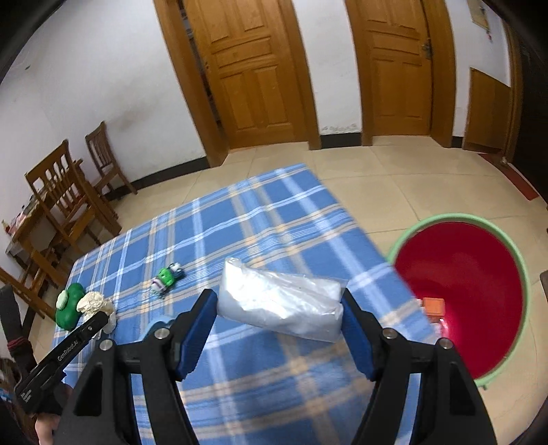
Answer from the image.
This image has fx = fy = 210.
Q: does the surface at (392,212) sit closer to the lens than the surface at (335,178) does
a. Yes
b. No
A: a
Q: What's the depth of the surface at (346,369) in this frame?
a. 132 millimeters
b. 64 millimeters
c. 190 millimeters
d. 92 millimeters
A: a
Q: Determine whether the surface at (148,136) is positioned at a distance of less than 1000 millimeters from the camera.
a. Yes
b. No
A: b
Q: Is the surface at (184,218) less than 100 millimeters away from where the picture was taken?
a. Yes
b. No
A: b
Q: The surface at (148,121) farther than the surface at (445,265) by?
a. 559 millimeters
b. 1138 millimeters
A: b
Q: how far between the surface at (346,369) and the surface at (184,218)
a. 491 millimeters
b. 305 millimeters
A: b
